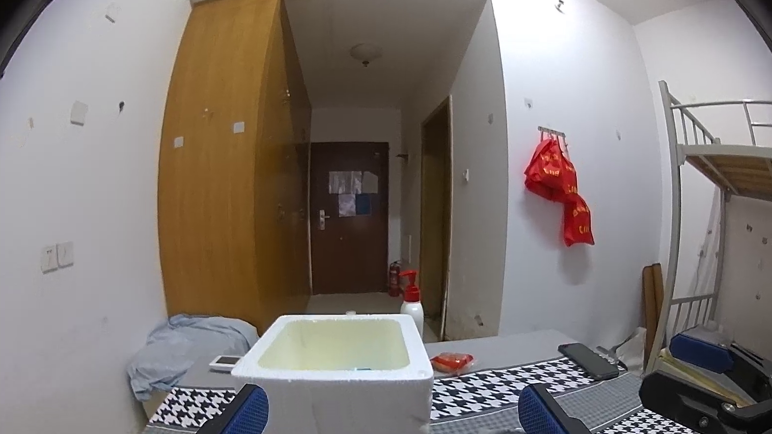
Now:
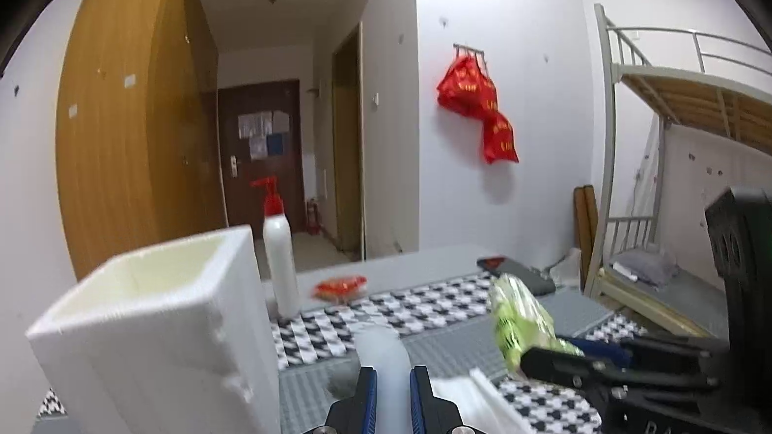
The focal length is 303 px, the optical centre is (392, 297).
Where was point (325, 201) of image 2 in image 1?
[408, 265]
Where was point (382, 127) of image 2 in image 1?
[471, 204]
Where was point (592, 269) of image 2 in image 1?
[655, 349]
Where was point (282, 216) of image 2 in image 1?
[418, 302]
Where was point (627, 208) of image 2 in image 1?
[690, 286]
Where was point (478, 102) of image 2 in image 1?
[560, 186]
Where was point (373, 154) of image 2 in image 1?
[462, 229]
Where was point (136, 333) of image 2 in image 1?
[372, 392]
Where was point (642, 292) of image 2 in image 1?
[696, 371]
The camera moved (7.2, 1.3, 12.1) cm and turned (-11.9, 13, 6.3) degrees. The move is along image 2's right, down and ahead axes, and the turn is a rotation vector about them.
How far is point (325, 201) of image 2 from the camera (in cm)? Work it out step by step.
Same point in image 1: (408, 265)
Lens distortion: small
Without the rotation = (408, 265) rotated by (11.9, -13, -6.3) degrees = (330, 200)
Shift in x = 330 - 325 = 5 px, too small to triangulate
Depth by eye ≈ 323.6 cm
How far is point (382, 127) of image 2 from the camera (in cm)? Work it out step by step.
Same point in image 1: (471, 204)
Lens distortion: too large to triangulate
Depth by eye ≈ 161.0 cm
